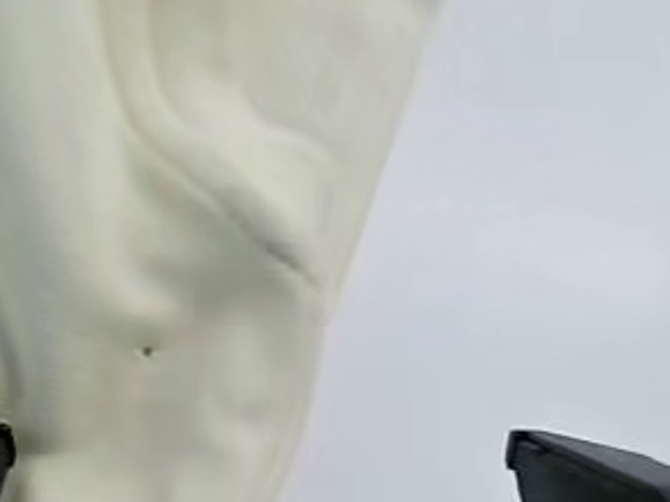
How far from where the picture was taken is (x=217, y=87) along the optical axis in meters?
0.111

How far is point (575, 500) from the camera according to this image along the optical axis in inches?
3.28

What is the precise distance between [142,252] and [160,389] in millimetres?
19

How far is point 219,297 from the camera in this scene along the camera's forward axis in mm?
99

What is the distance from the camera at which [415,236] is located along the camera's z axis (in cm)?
14.5

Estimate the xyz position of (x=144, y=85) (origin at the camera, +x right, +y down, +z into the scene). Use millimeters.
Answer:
(-27, -23, 104)

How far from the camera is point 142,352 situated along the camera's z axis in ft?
0.306

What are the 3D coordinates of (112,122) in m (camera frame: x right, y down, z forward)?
(-0.031, -0.017, 0.099)

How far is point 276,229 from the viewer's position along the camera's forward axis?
104mm

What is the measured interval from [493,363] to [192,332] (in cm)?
7.7

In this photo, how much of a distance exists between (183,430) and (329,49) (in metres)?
0.070

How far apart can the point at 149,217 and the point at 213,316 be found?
16mm

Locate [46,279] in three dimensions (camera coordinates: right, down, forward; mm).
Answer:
(-39, 4, 91)

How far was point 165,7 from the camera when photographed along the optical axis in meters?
0.111

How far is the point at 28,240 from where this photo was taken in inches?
3.62

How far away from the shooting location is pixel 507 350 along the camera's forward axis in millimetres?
153
